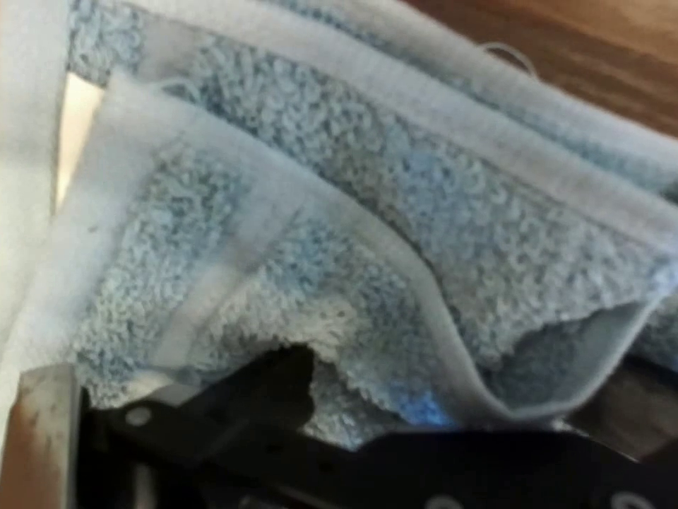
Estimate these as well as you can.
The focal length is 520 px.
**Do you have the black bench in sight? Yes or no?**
No

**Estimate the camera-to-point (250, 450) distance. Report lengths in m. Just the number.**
0.081

